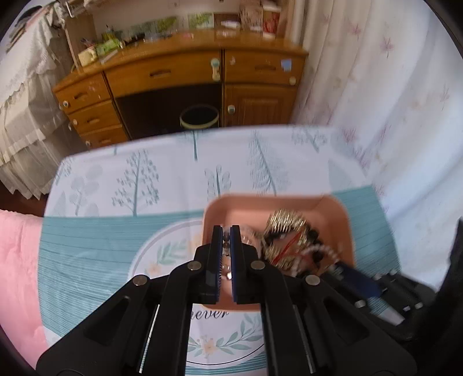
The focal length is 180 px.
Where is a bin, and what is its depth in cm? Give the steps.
Location: (199, 116)
Opposite edges: (179, 118), (219, 115)
Span in pixels = √((219 − 179)² + (118 − 115)²) = 40 px
Real span ≈ 18.7 cm
Distance = focal length × real span ÷ span in pixels = 180 × 18.7 ÷ 40 = 84.2 cm
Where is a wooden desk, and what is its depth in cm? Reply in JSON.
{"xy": [179, 72], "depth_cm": 59.1}
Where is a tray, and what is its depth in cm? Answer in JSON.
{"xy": [231, 205], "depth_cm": 22.4}
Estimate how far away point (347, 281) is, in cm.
12.0
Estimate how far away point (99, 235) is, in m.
0.211
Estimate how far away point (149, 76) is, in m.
0.580
